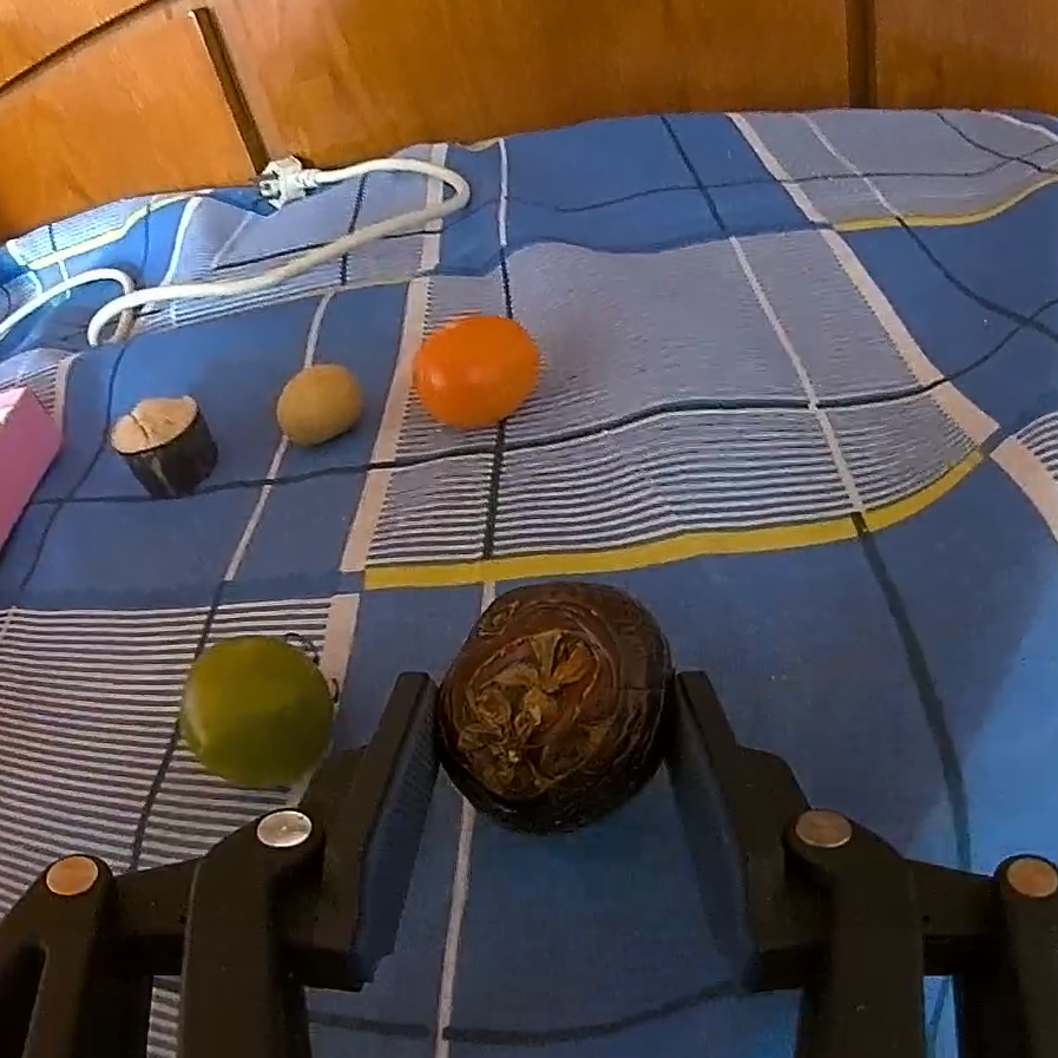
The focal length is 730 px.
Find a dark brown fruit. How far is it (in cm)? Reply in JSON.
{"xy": [556, 718], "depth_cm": 10.4}
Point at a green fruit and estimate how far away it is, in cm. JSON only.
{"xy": [257, 709], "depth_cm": 13.4}
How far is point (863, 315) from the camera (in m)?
0.23
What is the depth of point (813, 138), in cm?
33.6
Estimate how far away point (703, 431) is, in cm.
20.2
